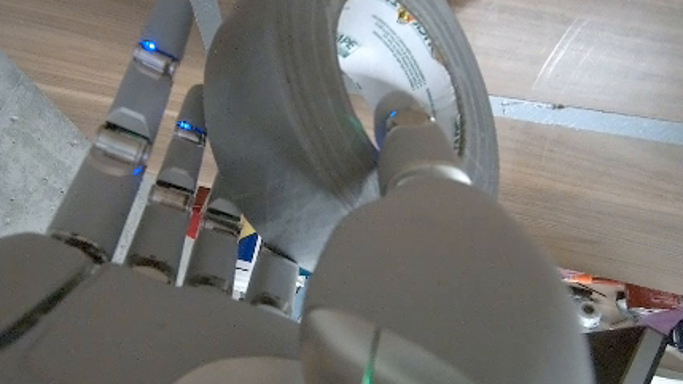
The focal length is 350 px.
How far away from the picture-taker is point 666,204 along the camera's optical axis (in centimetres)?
33.4

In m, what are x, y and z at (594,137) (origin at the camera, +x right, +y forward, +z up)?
(0.166, 0.275, 0.034)

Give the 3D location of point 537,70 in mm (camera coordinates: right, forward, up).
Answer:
(110, 230, 65)

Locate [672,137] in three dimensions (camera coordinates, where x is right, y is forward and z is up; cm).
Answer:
(20.3, 26.6, 3.1)

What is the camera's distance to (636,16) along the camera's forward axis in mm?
196

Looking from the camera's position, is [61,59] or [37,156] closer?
[61,59]

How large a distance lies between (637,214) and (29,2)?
51.6 centimetres

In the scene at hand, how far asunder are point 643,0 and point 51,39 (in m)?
0.382

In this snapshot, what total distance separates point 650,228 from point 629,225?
15 mm

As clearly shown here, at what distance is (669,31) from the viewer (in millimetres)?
202

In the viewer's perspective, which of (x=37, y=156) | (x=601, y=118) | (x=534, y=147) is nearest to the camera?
(x=601, y=118)

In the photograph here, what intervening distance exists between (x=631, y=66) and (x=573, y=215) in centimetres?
18.3

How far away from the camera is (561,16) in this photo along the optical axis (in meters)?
0.199

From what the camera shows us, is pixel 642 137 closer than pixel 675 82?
No

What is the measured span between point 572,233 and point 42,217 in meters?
0.587

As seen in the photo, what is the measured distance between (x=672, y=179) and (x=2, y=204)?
1.930 feet

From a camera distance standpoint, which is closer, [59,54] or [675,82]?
[675,82]

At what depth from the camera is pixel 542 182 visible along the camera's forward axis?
33.4 centimetres

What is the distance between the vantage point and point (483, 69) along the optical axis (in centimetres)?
23.3

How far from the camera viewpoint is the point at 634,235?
0.388 m

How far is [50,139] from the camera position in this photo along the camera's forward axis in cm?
35.8

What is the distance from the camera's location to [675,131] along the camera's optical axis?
10.26 inches

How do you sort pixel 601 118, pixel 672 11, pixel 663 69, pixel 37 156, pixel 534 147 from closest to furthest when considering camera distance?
pixel 672 11, pixel 663 69, pixel 601 118, pixel 534 147, pixel 37 156
